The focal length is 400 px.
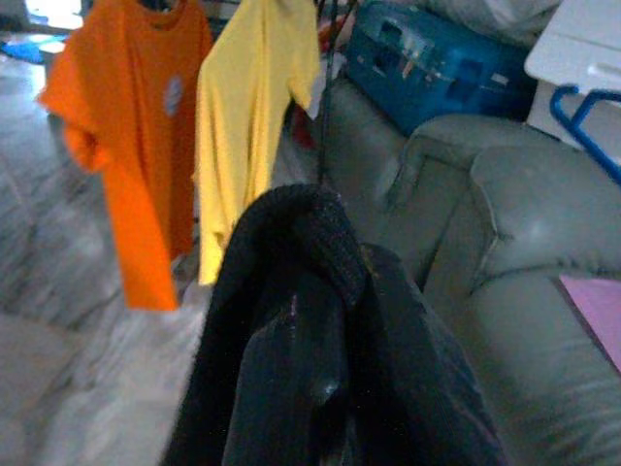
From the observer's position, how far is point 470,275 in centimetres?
72.7

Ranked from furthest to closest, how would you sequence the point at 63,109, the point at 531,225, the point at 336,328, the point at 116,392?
the point at 116,392, the point at 531,225, the point at 63,109, the point at 336,328

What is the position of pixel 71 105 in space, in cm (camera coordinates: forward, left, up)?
(51.0, 31.6, 16.8)

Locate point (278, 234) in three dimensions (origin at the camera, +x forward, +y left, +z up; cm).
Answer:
(7.3, 0.6, 0.0)

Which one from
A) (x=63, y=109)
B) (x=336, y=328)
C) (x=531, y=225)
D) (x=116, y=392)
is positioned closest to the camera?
(x=336, y=328)

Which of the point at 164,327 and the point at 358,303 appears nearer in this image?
the point at 358,303

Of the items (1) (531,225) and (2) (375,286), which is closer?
(2) (375,286)

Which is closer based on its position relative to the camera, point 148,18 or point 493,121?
point 148,18

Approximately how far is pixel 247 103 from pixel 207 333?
60.7cm

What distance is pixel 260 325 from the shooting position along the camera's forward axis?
64 mm

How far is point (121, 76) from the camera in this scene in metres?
0.56

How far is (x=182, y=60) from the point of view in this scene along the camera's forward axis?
0.64 meters

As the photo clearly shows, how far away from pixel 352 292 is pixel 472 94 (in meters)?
0.97

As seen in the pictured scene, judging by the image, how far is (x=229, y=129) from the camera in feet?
2.01

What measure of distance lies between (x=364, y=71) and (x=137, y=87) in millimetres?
771

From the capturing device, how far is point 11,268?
0.98 metres

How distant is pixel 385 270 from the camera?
73 mm

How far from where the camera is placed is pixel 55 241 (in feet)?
3.54

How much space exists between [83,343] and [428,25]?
3.643ft

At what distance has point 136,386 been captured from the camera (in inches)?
32.28

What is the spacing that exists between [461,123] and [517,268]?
34.4 centimetres

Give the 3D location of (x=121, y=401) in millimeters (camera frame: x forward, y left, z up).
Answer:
(795, 389, -343)

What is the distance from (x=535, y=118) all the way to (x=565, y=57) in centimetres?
13.5
